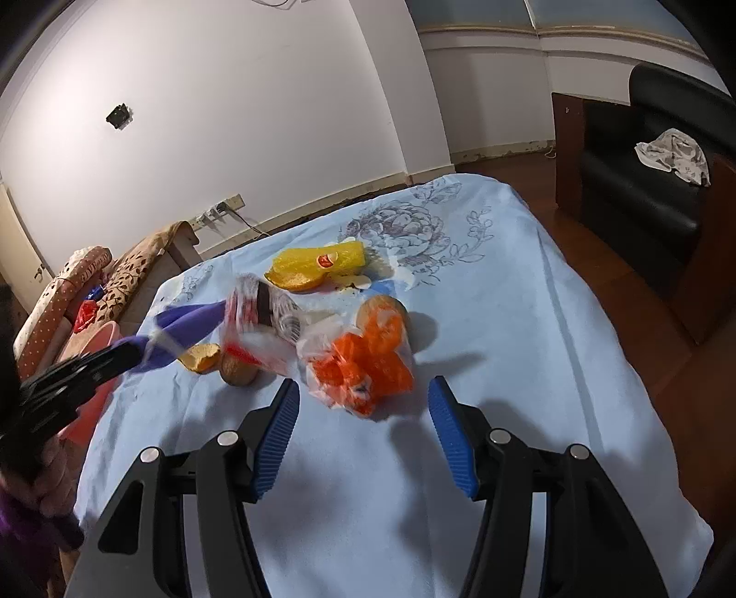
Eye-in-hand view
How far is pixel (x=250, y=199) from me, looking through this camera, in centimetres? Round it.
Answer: Roughly 156 centimetres
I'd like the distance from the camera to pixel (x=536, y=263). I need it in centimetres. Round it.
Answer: Roughly 19 centimetres
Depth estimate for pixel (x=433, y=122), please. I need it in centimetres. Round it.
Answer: Roughly 128 centimetres
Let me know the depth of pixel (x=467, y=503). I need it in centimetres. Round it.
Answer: Roughly 11 centimetres
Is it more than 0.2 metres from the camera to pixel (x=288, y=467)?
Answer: No
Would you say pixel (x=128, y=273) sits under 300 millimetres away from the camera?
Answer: No
